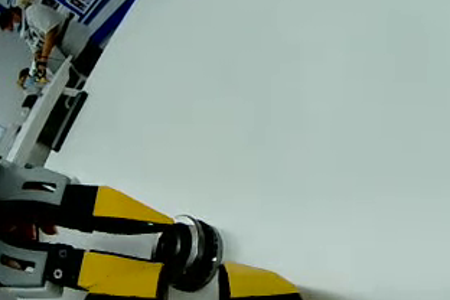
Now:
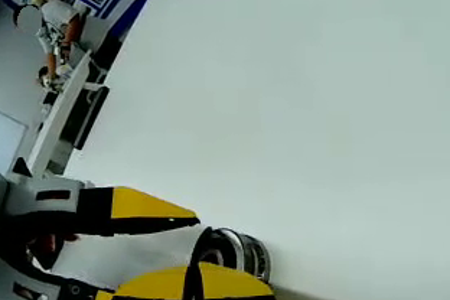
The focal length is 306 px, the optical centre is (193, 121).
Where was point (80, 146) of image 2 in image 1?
[57, 148]
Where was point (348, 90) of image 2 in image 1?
[300, 97]
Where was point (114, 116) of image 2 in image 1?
[94, 118]
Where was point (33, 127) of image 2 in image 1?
[11, 130]
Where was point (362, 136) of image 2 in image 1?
[310, 136]
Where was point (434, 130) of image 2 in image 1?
[372, 130]
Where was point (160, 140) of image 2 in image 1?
[135, 142]
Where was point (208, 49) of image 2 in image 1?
[183, 59]
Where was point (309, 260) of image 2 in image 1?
[260, 242]
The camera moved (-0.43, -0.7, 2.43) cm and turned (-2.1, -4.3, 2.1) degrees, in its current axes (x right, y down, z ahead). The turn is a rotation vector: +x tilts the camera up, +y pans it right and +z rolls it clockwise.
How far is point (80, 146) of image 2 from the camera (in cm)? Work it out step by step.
Same point in image 1: (57, 148)
Lens distortion: too large to triangulate
Depth: about 62.2 cm
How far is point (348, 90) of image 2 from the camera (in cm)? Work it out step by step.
Same point in image 1: (300, 97)
Lens distortion: too large to triangulate
Depth: about 14.5 cm
